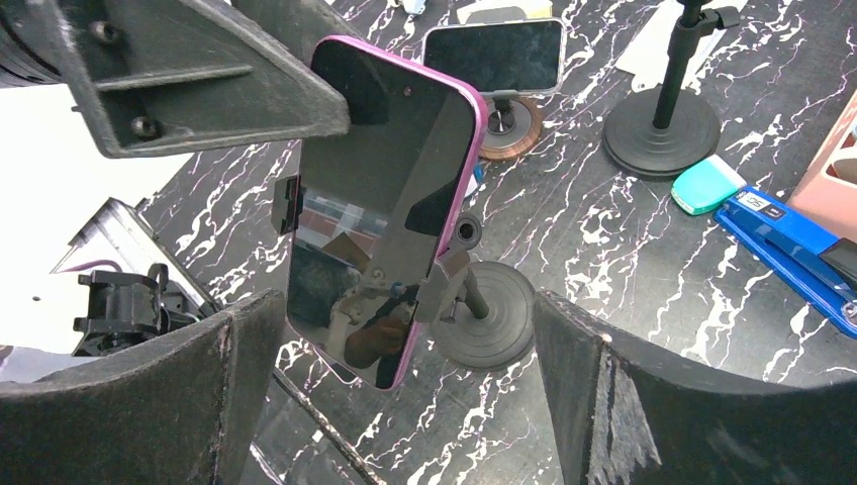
The blue stapler is the target; the vertical direction the phone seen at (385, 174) needs to travel in the image is down.
To place the blue stapler at the phone, the robot would have to move it horizontally to the left in the image.
toward the phone, the camera-relative depth direction for the blue stapler: closer
